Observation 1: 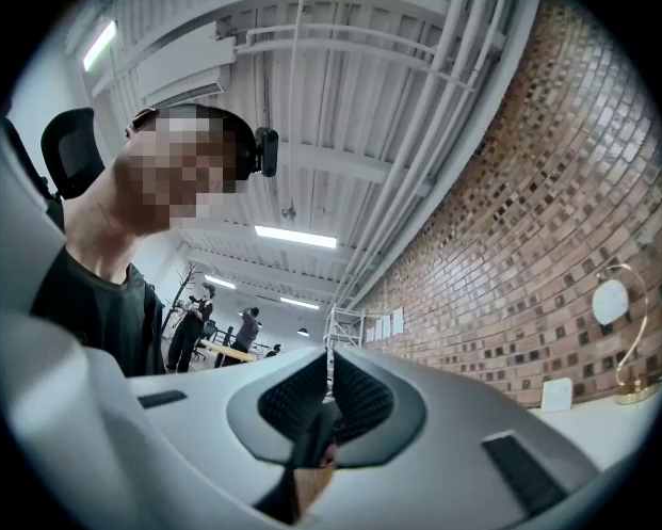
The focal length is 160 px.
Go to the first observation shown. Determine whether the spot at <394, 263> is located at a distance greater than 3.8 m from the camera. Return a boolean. false
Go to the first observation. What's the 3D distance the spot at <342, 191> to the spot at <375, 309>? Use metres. Roughly 1.72 m.
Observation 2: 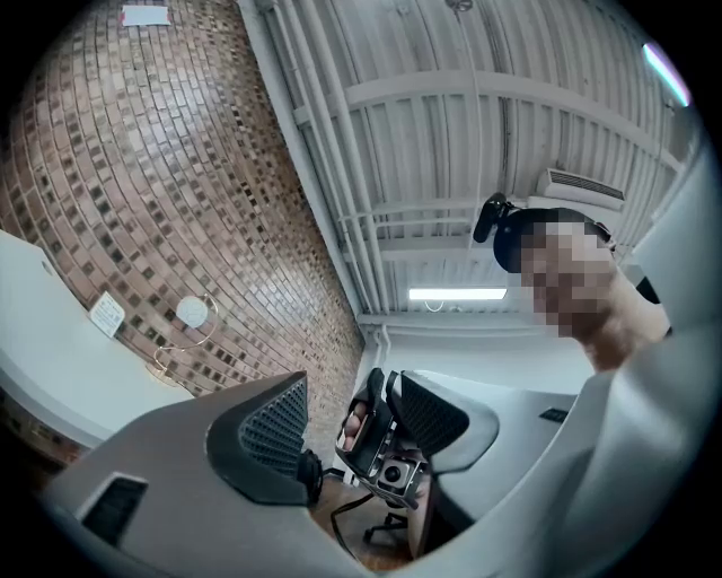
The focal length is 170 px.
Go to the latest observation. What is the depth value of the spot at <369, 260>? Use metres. Roughly 2.18 m from the viewpoint.
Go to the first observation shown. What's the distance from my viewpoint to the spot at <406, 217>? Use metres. Somewhere near 1.95 m.
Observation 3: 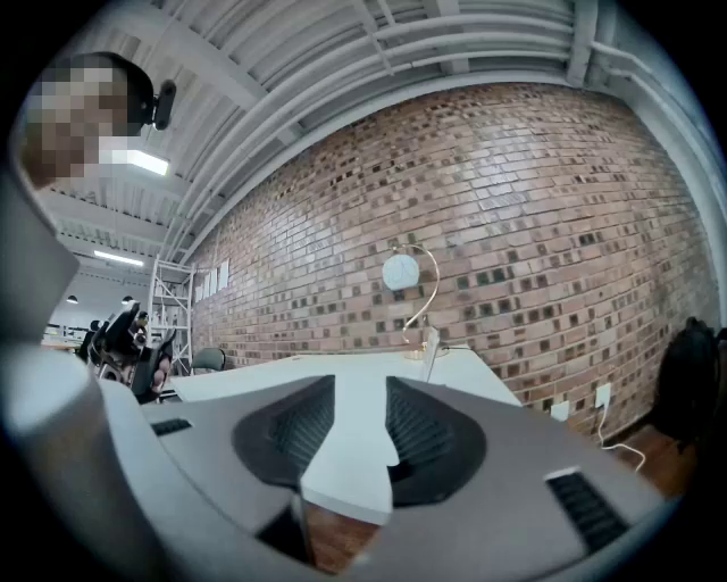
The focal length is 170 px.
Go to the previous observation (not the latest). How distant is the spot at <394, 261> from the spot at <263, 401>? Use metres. About 2.29 m.
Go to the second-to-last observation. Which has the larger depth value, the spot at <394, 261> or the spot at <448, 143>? The spot at <394, 261>, I'd say.
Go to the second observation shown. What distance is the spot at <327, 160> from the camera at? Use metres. 1.36 m, roughly.
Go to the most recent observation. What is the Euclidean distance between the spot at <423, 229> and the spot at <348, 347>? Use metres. ~0.63 m
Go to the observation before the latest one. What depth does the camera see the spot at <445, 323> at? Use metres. The depth is 2.57 m.
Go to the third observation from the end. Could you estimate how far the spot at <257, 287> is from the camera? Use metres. It's 3.99 m away.
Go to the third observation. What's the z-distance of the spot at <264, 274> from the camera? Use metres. About 1.09 m.
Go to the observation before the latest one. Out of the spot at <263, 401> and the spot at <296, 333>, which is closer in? The nearer one is the spot at <263, 401>.
